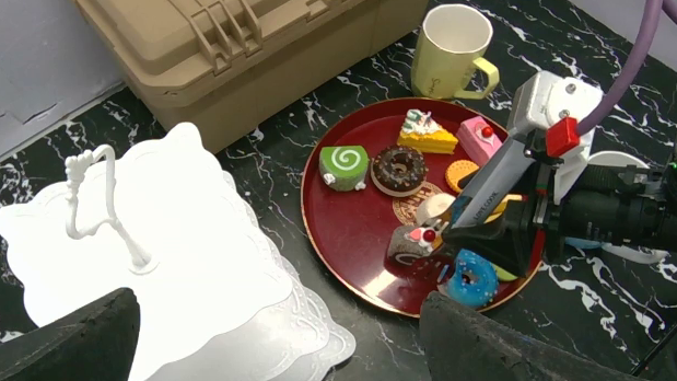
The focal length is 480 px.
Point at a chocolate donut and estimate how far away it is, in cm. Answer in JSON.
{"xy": [398, 164], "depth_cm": 60.1}
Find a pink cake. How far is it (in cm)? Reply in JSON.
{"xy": [479, 141], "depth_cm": 59.0}
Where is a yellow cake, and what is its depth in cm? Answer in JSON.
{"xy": [424, 136], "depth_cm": 59.7}
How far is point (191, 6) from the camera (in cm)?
44.9
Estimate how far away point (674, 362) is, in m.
0.517
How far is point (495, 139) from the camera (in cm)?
59.3
